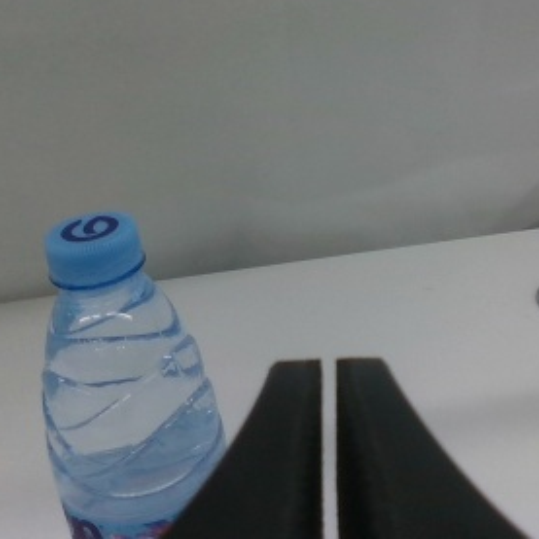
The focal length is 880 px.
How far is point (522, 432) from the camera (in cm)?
41.9
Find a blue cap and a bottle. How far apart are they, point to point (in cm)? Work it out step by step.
Blue cap: at (96, 255), depth ≈ 27.4 cm
Bottle: at (135, 429), depth ≈ 28.8 cm
Difference across the image ≈ 5.8 cm
Depth difference = 28.8 − 27.4 = 1.4 cm
Total distance = √(difference across the image² + depth difference²) = √(5.8² + 1.4²) = 6.0 cm
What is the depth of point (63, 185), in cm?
58.9
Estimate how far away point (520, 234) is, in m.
0.630
